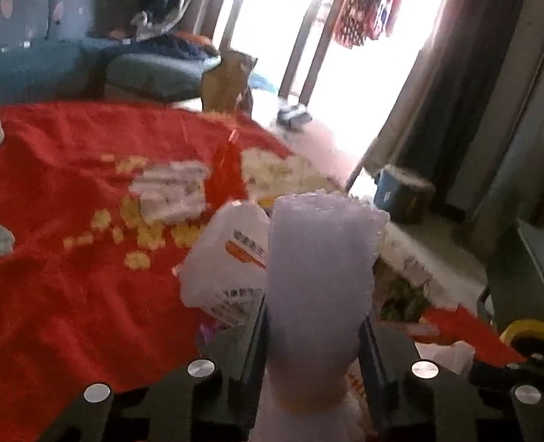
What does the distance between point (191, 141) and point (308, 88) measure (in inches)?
83.80

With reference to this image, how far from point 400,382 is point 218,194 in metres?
0.20

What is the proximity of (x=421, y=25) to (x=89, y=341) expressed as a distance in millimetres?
2869

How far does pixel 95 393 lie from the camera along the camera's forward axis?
67 mm

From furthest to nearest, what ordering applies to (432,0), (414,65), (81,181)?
(432,0), (414,65), (81,181)

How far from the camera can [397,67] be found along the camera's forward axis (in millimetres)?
2456

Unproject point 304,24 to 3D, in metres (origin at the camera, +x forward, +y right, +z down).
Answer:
(2.177, 0.195, -1.388)

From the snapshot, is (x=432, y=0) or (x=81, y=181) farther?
(x=432, y=0)

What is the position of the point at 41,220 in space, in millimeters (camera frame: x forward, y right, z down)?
(262, -207, 0)

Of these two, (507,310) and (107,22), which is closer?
(507,310)

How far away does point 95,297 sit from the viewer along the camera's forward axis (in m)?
0.22

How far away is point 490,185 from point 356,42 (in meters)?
1.75

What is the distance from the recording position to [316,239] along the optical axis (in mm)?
98

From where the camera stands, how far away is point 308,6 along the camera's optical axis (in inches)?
82.95

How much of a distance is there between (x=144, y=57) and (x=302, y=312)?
6.707ft

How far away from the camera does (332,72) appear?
2625 mm

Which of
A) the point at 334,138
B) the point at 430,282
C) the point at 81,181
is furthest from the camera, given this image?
the point at 334,138

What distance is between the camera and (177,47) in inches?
78.19

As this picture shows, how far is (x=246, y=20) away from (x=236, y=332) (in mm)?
2820

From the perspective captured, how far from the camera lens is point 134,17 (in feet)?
6.90

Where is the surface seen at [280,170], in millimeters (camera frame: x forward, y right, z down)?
(498, 12, -72)

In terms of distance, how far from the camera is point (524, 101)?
1462 mm

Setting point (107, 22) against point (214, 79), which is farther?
point (107, 22)
